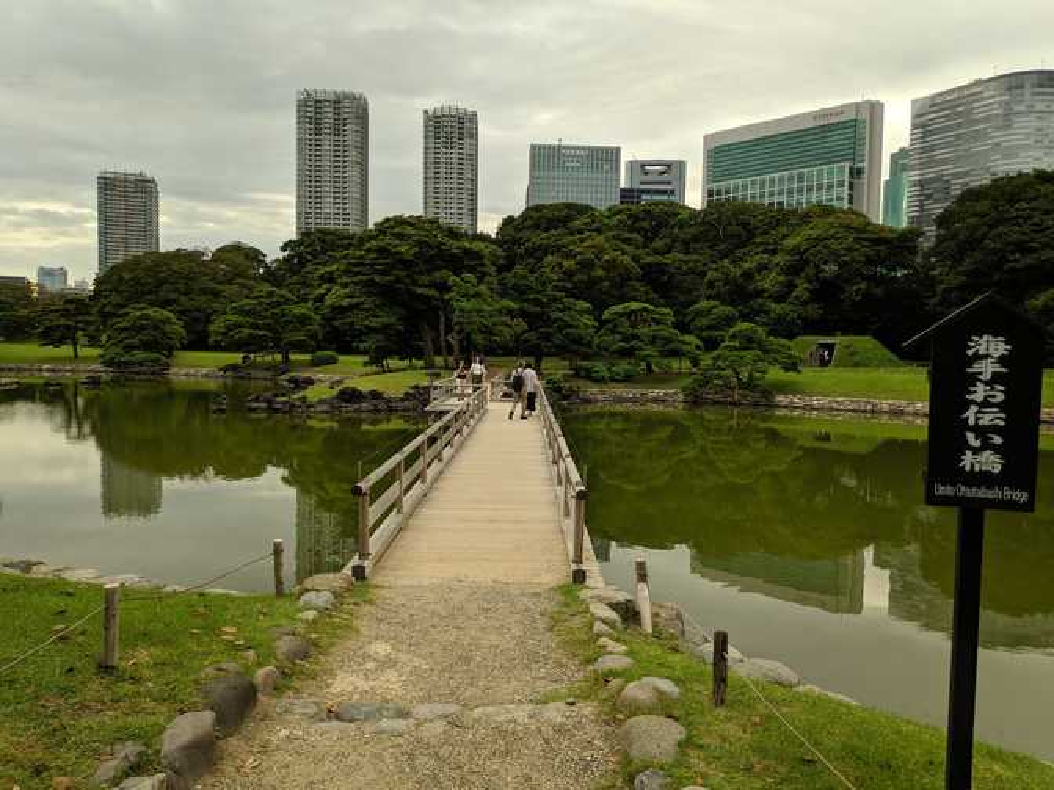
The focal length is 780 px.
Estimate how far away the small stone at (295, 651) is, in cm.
511.7
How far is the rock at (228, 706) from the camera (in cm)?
418.4
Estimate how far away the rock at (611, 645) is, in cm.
525.8
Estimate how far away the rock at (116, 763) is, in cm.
345.1
